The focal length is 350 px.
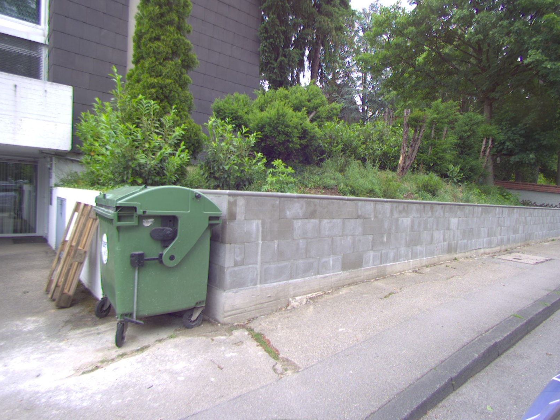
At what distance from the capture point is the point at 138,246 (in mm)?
3197

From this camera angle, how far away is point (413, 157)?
1089cm

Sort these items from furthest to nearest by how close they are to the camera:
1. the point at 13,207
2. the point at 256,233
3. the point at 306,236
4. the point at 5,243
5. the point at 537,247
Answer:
the point at 537,247 > the point at 13,207 > the point at 5,243 > the point at 306,236 > the point at 256,233

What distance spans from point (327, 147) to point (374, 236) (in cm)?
483

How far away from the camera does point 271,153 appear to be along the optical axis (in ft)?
25.2

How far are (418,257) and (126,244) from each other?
518 centimetres

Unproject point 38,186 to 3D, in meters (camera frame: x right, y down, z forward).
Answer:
(-6.53, -0.61, 9.48)

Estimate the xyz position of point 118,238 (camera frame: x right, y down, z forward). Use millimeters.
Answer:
(-1446, 249, 3147)

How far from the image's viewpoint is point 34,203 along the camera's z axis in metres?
9.59

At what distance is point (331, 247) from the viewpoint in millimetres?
4904

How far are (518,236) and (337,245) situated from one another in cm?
811

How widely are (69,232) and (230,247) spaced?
2393 millimetres

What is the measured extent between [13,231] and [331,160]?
863 centimetres

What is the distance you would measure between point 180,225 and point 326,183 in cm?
471

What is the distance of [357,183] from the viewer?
318 inches

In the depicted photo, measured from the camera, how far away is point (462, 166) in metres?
13.5

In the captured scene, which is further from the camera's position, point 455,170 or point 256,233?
point 455,170

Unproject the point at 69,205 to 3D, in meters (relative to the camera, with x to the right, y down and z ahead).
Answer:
(-4.67, -0.09, 7.80)

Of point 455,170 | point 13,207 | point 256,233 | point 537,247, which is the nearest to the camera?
point 256,233

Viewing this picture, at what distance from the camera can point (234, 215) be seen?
151 inches

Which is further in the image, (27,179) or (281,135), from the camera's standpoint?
(27,179)

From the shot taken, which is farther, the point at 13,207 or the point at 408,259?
the point at 13,207

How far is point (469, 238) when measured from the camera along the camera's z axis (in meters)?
7.93
